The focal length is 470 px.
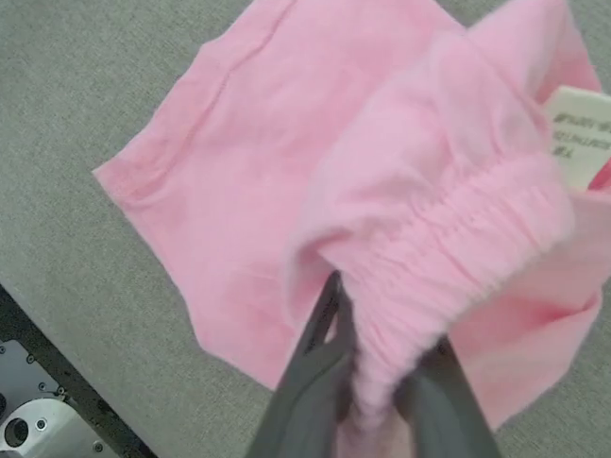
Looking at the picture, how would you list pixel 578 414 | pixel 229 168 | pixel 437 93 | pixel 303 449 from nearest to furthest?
pixel 303 449 → pixel 437 93 → pixel 578 414 → pixel 229 168

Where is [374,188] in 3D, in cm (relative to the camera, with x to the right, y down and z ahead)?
(1.3, -0.7, 8.5)

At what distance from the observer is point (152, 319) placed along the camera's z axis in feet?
0.79

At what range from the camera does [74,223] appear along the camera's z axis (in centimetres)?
25.8

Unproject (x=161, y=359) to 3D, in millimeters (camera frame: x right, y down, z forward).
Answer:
(-68, 63, 237)

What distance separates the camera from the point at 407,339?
0.08 meters

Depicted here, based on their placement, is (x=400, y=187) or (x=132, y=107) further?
(x=132, y=107)

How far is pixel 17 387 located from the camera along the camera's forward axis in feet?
1.67

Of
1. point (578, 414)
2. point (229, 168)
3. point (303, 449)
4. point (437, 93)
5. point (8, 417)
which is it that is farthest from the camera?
point (8, 417)

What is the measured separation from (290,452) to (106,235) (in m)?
0.21

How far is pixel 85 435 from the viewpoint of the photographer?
0.48 m

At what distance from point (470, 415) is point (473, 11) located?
0.21 m

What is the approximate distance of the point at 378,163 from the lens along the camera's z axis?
8.5cm

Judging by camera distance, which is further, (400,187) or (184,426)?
(184,426)

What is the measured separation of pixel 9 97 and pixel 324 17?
7.09 inches

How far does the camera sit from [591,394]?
0.18m

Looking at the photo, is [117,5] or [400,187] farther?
[117,5]

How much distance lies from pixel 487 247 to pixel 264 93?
0.17 metres

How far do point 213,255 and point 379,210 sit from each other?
15.2 cm

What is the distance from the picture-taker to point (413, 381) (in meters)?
0.07

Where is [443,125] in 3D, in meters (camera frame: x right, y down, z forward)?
(0.025, -0.019, 0.082)

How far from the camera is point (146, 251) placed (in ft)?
0.80

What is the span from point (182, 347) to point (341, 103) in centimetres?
13.7
